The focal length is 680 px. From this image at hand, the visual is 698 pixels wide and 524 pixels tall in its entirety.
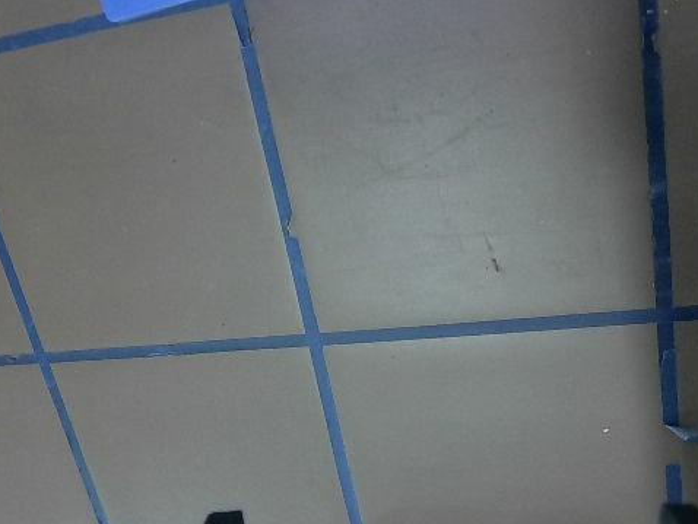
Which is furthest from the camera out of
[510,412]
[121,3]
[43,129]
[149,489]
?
[149,489]

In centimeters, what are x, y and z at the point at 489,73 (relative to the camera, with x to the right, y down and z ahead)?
(8.4, -11.2, 40.2)

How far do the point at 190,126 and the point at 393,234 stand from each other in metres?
0.155

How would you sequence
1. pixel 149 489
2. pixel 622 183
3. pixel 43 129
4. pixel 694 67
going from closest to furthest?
pixel 694 67 → pixel 622 183 → pixel 43 129 → pixel 149 489

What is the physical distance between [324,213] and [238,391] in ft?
0.542

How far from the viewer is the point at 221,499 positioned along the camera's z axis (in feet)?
1.873

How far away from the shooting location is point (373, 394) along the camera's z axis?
19.55 inches

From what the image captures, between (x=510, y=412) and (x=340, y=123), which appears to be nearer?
(x=340, y=123)

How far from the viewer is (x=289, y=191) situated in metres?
0.463

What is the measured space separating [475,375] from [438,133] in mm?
170

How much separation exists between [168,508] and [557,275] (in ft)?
1.280

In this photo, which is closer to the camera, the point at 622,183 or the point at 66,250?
the point at 622,183

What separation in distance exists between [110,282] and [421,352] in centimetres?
24.4

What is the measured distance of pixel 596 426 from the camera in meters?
0.455

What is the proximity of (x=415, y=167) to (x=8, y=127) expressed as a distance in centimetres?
30.1

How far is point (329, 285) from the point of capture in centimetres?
47.8

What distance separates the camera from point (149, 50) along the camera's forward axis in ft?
1.506

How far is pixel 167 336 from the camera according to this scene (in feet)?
1.742

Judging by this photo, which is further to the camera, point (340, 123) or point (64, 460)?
point (64, 460)

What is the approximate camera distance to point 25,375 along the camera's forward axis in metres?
0.586

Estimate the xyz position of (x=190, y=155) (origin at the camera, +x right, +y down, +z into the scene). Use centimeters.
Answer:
(-10.8, -7.3, 47.6)

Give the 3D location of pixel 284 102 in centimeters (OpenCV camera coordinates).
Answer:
(-4.2, -10.3, 44.5)

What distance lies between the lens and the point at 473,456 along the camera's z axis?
48.9 centimetres
